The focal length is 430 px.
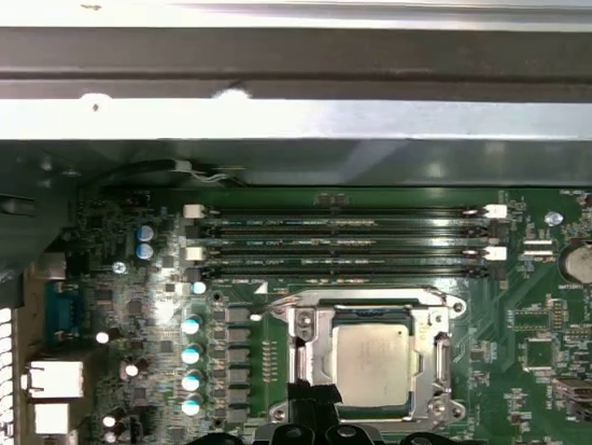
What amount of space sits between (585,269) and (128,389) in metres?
0.246

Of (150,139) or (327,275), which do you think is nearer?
(150,139)

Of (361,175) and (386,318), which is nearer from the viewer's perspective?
(361,175)

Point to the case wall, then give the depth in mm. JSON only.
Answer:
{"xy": [285, 71], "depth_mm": 73}

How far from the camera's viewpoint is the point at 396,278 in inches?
8.78

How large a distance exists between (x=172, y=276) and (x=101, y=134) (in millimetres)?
155

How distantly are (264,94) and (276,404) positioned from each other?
0.187 m

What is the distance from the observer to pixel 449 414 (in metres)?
0.220

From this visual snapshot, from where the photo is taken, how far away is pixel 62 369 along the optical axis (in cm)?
18.6

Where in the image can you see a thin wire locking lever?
(444, 360)

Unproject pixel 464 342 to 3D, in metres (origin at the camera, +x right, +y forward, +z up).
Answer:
(0.089, 0.225, -0.064)

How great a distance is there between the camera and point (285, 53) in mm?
72

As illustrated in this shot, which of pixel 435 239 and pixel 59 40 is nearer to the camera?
pixel 59 40

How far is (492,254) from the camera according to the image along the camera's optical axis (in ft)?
0.688

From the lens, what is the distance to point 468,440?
0.224 meters

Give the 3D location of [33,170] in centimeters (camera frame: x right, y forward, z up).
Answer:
(-9.2, 14.6, 1.8)

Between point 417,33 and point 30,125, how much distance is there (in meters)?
0.068

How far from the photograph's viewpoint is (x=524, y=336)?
0.745 ft

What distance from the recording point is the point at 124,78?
7.2 cm
